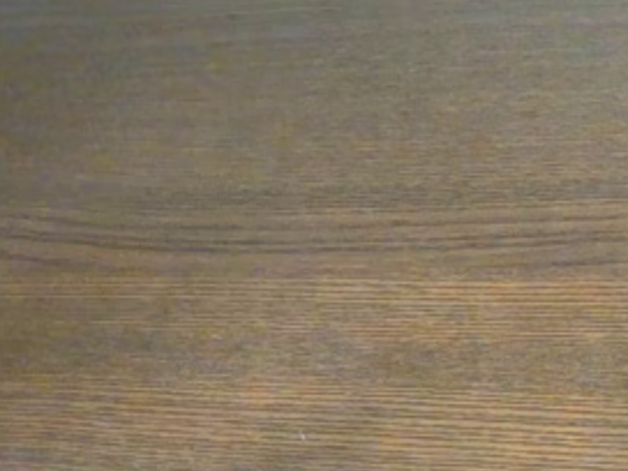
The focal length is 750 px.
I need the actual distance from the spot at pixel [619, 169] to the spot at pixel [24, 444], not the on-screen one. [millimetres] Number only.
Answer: 238
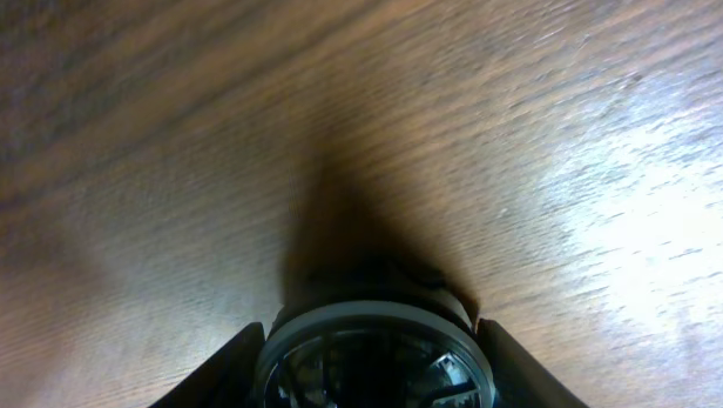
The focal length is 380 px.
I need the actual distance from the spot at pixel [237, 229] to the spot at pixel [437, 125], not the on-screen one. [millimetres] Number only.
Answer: 55
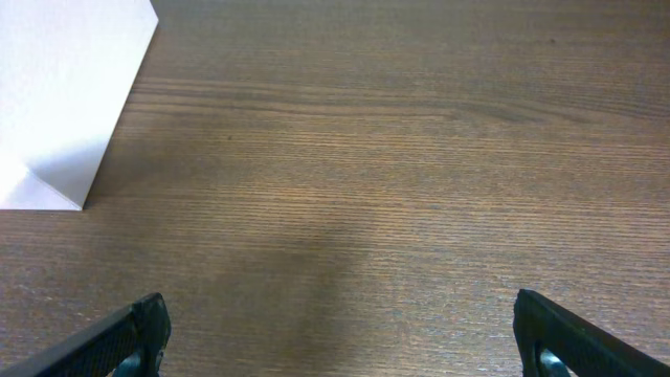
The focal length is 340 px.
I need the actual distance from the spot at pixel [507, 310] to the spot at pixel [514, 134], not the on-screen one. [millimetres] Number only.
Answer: 126
